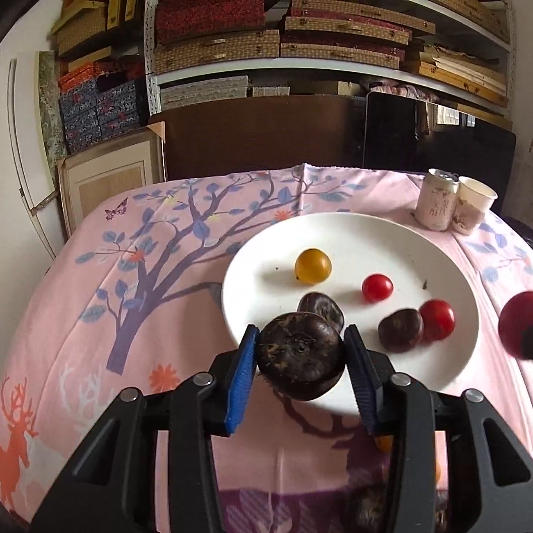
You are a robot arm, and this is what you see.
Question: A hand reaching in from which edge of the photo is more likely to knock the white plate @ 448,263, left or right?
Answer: right

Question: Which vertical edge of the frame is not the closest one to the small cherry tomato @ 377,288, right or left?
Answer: left

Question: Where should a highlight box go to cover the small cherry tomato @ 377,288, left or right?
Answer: right

